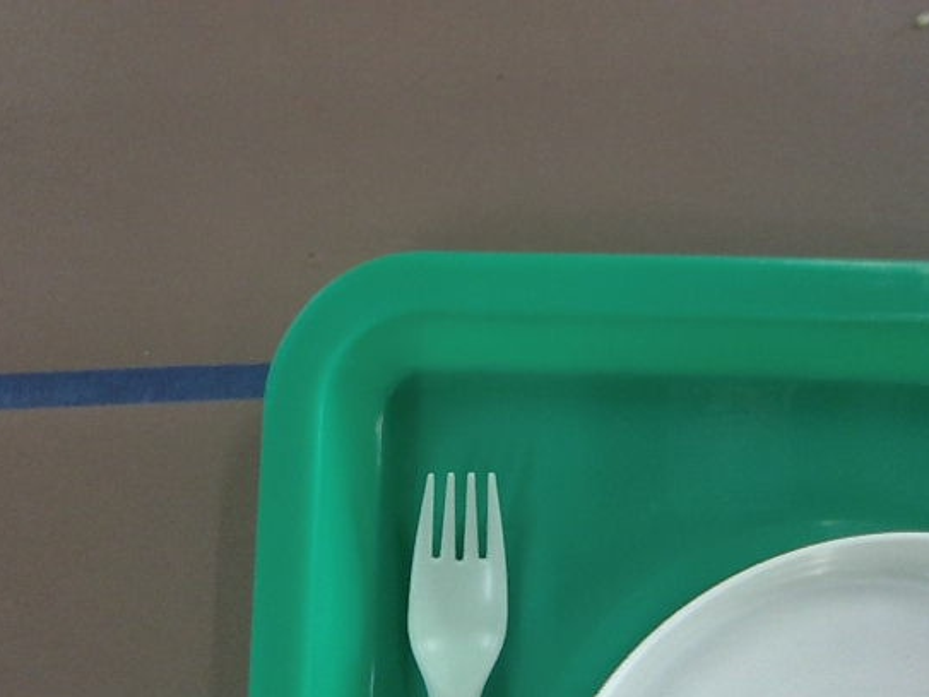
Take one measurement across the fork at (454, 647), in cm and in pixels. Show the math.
True size ~ 2.2 cm
Opposite edges: (413, 647), (500, 647)
Size in pixels = 500 - 413 = 87 px
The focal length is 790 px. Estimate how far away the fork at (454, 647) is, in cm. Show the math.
Depth = focal length * true size / size in pixels = 790 * 2.2 / 87 = 20.0 cm
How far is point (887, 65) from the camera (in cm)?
21.9
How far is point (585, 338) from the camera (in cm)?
19.7
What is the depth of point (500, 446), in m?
0.211
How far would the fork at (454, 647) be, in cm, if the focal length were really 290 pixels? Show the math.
Depth = focal length * true size / size in pixels = 290 * 2.2 / 87 = 7.3 cm
